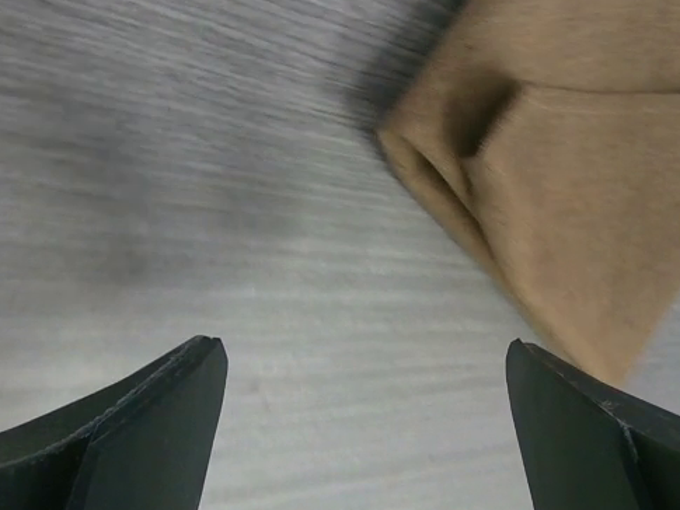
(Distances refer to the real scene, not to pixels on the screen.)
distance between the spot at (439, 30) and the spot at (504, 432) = 19.7 cm
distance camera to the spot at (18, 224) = 15.4 cm
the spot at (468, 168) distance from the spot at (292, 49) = 6.9 cm
